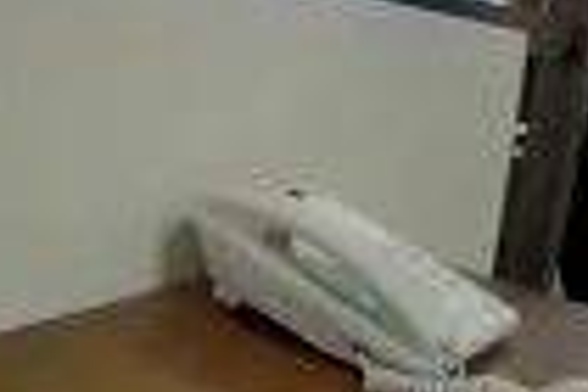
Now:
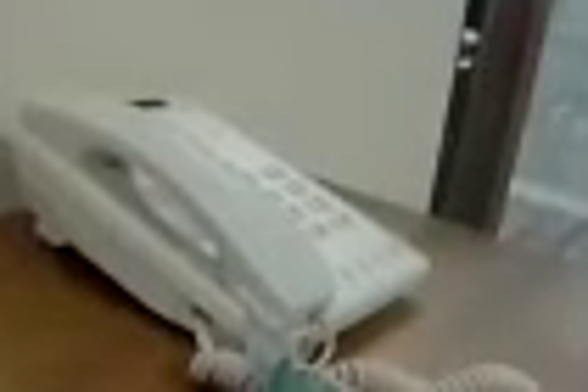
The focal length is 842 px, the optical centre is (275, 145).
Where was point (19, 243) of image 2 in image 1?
[203, 303]
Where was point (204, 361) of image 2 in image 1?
[372, 382]
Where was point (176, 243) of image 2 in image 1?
[339, 297]
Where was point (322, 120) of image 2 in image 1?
[408, 207]
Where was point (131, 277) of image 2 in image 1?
[302, 324]
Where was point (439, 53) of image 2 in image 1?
[496, 146]
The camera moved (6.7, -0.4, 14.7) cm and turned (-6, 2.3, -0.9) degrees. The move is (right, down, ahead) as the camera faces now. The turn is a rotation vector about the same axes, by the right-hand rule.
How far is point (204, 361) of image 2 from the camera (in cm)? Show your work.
Match in image 1: (372, 382)
Lens distortion: too large to triangulate
Depth: about 35.2 cm
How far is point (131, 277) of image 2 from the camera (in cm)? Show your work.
Match in image 1: (302, 324)
Lens distortion: small
With the camera's turn undone = (302, 324) rotated by (6, -2.3, 0.9) degrees = (266, 234)
Disparity in x = 266 - 131 = 135 px
Pixels from centre = 266 - 275 = -9 px
Depth = (focal length * move right - pixels from centre * move ahead) / disparity = (842 * 6.7 - (-9) * 14.7) / 135 = (5641.4 - (-132.3)) / 135 = 5773.7 / 135 = 42.8 cm
